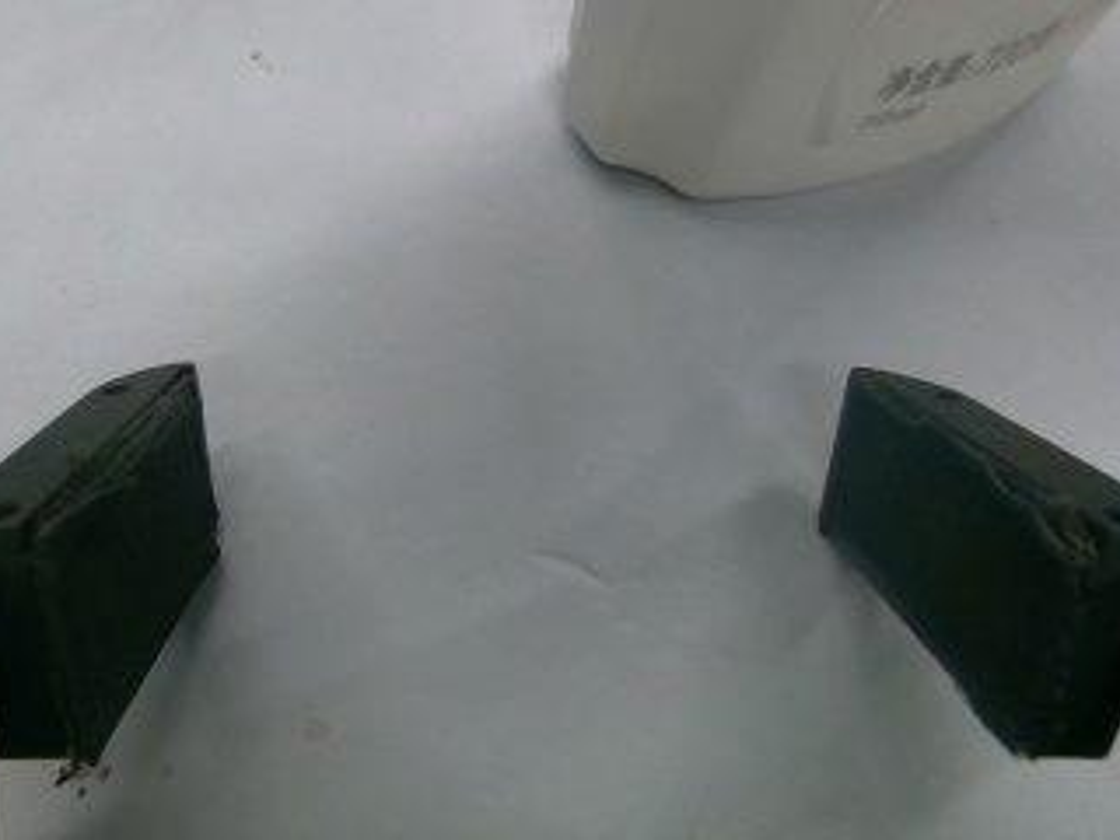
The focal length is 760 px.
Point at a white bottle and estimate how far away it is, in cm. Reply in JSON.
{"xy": [754, 96], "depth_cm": 10.4}
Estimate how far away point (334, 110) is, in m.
0.133
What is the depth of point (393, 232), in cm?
12.3
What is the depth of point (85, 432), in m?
0.075
